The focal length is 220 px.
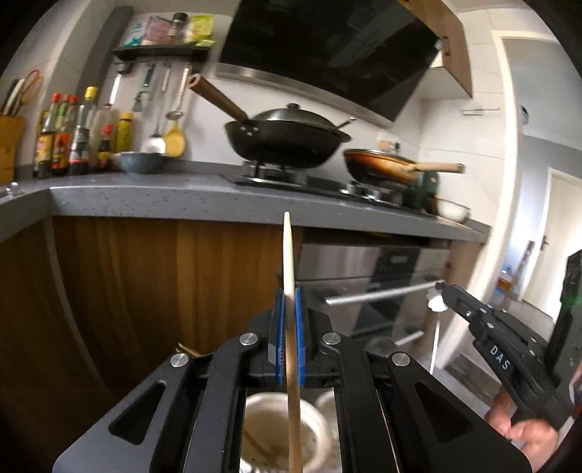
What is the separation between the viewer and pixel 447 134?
976 mm

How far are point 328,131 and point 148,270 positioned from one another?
0.497 metres

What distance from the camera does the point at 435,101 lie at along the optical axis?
39.32 inches

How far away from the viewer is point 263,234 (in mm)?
371

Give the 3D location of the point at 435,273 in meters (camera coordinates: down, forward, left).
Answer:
(0.115, 0.658, -0.502)

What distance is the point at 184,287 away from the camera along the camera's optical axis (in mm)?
345

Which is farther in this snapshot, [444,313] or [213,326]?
[444,313]

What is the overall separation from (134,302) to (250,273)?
0.224 m

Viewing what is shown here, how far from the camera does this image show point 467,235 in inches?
25.39

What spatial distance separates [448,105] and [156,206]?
151.8 centimetres

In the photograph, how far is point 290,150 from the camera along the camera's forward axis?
53.5 centimetres

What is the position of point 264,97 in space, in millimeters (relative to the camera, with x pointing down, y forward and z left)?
(-592, 787, 108)

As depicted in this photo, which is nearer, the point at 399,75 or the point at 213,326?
the point at 213,326

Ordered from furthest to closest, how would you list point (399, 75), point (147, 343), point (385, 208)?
point (399, 75) > point (385, 208) > point (147, 343)

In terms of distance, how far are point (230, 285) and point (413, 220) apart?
0.423 meters

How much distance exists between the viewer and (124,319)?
0.313 m

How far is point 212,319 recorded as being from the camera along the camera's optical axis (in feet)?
1.264

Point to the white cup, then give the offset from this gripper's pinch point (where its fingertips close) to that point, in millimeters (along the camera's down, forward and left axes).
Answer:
(317, 429), offset (118, 2, -21)

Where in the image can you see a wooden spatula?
(290, 291)
